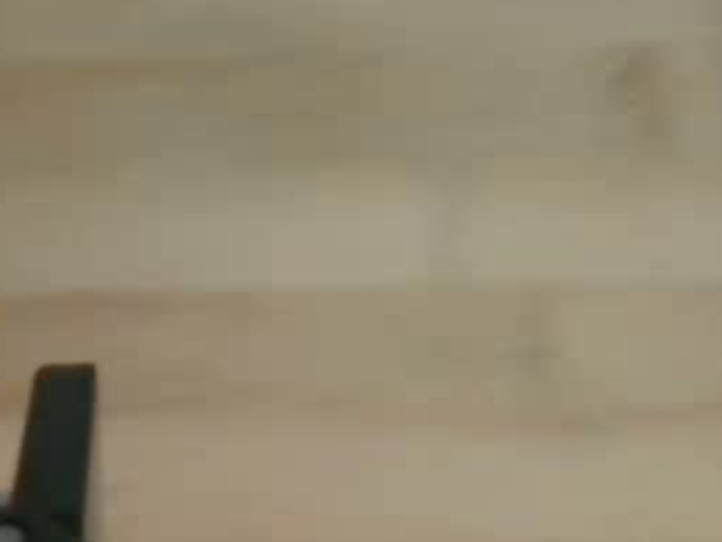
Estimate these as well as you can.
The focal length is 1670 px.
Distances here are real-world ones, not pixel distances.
1. distance pixel (145,34) and pixel (681,457)
Round it.
around 0.13 meters
2. Let me know the depth of pixel (145,45). Round it.
around 0.34 meters
3. Tell me how far into the scene pixel (609,65) sits, measured from the camera. Round it.
around 0.34 meters
